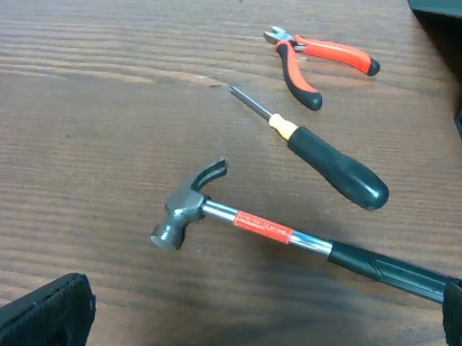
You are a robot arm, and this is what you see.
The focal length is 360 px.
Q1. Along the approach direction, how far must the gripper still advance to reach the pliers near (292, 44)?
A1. 26.8 centimeters in the pointing direction.

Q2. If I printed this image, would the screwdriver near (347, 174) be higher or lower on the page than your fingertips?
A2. The screwdriver near (347, 174) is higher in the image.

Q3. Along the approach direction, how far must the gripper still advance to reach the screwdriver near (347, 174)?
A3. 13.6 centimeters in the pointing direction.

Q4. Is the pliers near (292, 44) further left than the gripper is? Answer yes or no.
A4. No.

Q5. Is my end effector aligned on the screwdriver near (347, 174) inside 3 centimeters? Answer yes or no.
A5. No.

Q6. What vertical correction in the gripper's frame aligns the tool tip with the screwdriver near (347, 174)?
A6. It's 3.2 centimeters down in the gripper's frame.

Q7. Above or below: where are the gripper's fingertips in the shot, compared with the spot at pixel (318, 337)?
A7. In the shot, the gripper's fingertips are above the spot at pixel (318, 337).

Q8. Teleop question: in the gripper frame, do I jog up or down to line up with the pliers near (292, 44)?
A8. You'd move up.

